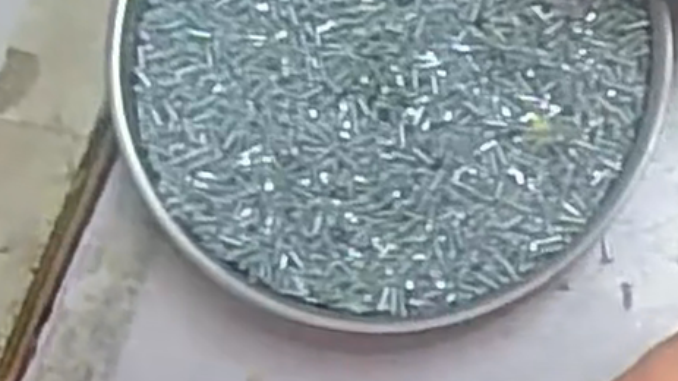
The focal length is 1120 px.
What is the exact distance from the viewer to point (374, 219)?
0.929 ft

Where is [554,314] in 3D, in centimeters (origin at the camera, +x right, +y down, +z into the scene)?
(5.5, 3.2, 28.4)

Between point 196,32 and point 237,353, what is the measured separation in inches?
3.29

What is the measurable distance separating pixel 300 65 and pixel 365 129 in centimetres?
2.4

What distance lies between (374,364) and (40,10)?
129 millimetres

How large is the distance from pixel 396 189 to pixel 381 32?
0.040m

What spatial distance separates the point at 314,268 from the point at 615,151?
0.262 ft

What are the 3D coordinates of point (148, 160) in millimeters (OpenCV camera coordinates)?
(-46, -8, 283)

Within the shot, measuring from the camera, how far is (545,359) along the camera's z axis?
0.283m

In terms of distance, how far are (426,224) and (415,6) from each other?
5.6 centimetres

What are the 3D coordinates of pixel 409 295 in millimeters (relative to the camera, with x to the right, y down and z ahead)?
(18, 26, 278)

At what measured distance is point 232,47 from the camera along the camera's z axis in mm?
292

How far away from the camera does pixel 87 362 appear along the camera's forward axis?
305mm

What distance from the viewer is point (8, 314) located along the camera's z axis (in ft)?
0.971

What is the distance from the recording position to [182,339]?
30.0 centimetres

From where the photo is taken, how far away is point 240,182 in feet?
0.929

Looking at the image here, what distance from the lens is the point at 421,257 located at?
0.280 meters

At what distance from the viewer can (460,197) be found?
0.927ft
